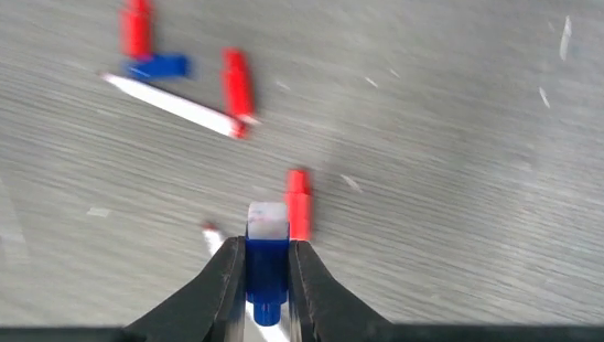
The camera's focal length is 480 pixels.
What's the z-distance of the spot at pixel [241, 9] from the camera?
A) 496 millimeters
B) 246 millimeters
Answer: B)
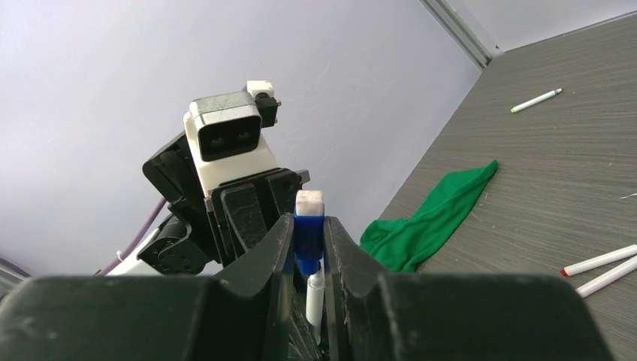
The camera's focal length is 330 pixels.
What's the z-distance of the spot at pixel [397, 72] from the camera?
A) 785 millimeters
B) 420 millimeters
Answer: A)
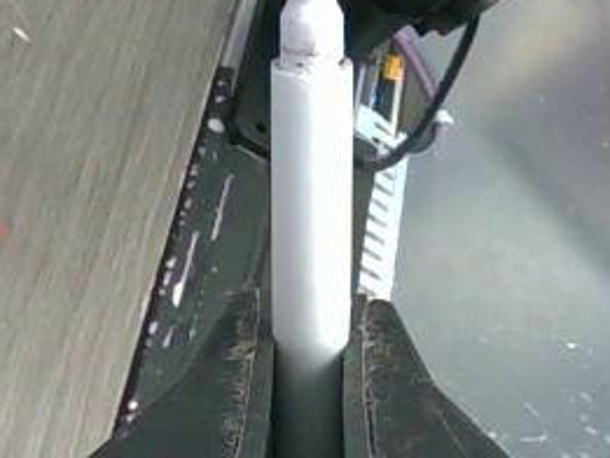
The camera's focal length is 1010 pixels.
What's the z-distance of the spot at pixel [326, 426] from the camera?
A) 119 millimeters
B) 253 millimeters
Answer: A)
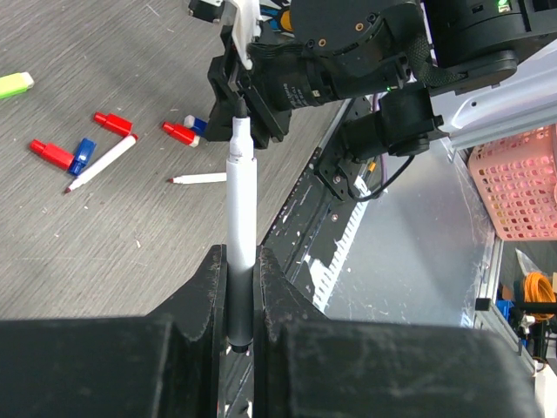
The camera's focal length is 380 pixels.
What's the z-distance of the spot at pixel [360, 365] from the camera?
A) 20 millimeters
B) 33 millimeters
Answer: B)
